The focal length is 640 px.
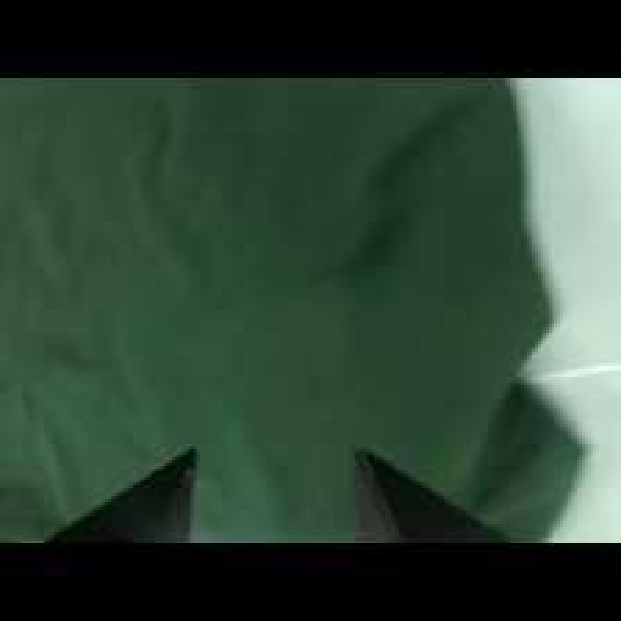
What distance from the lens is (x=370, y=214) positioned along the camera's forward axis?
0.856 ft

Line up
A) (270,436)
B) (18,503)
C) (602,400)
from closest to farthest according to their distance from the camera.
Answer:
1. (602,400)
2. (270,436)
3. (18,503)

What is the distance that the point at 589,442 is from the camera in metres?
0.24

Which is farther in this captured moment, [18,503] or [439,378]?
[18,503]

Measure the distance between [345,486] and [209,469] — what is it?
0.08 metres

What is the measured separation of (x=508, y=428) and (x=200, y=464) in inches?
6.69

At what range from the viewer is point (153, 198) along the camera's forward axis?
12.83 inches

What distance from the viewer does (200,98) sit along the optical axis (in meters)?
0.29

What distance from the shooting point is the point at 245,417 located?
0.33 m

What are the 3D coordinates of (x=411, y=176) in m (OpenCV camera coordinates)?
(0.055, -0.066, 0.248)

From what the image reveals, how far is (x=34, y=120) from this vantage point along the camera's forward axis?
0.36 meters

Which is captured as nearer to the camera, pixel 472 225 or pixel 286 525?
pixel 472 225

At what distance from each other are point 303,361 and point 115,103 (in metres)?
0.16

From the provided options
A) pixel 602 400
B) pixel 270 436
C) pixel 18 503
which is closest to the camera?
pixel 602 400

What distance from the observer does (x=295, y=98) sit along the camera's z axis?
26.8 centimetres

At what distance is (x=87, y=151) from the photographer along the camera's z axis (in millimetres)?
345

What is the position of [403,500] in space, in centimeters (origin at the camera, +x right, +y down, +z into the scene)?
(3.2, 3.8, 15.4)

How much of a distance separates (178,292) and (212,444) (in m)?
0.08

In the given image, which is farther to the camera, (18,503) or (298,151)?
(18,503)

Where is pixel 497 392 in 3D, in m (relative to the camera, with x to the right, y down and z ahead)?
(0.090, 0.019, 0.250)

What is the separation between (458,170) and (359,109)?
48mm

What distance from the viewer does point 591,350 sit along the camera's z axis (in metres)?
0.23

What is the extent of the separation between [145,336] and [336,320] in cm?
12.3
